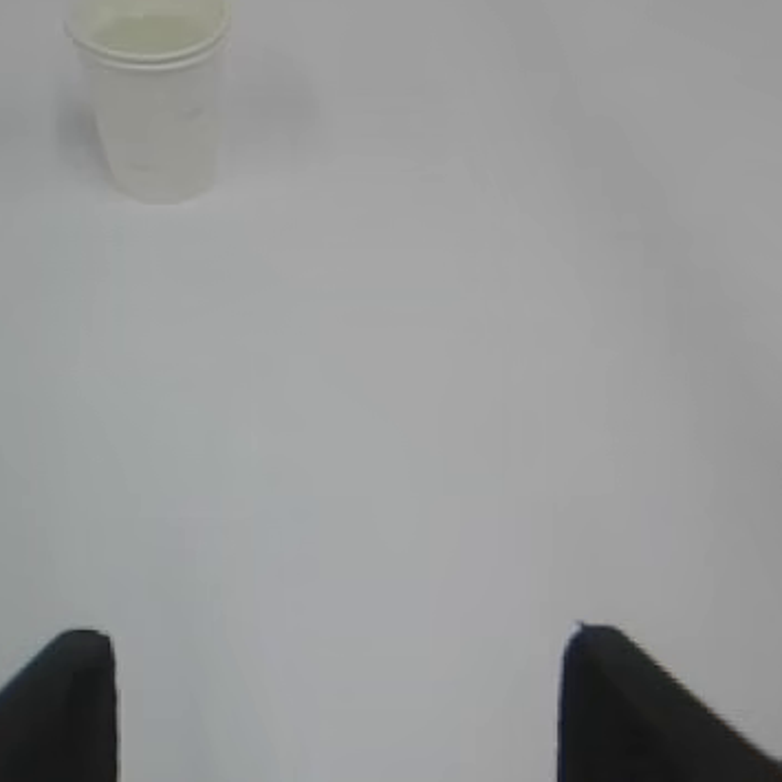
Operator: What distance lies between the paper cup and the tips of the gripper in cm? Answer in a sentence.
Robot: It measures 40.2 centimetres.
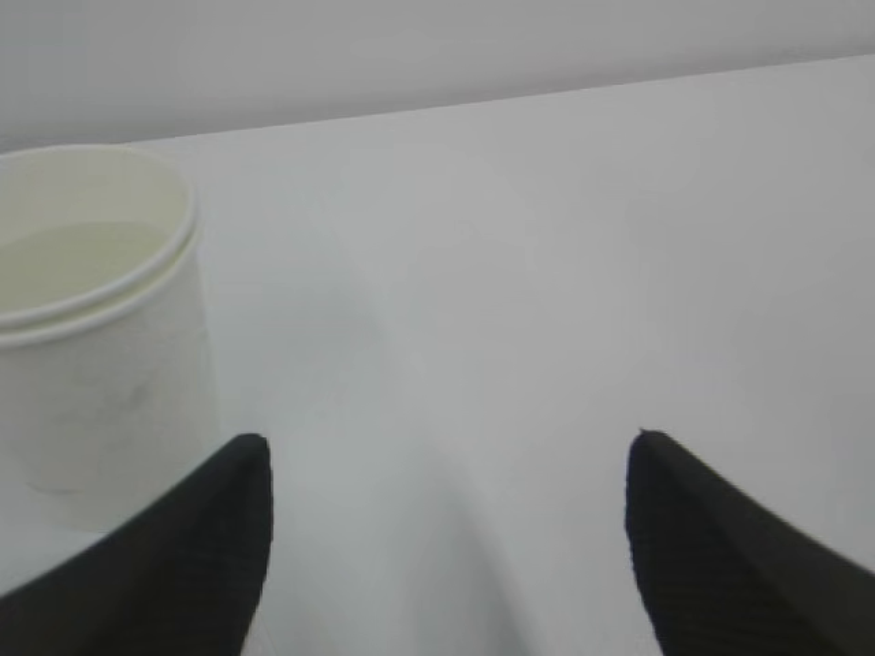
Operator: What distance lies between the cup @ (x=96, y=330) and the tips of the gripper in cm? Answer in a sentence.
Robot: It measures 8.1 centimetres.
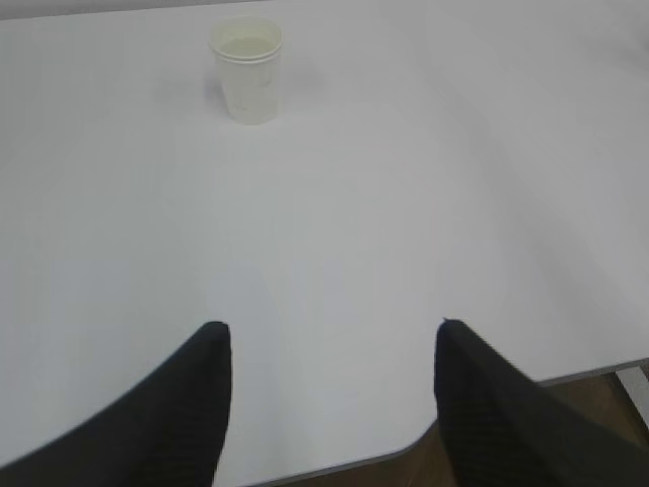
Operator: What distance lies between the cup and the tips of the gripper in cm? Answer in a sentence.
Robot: It measures 40.1 centimetres.
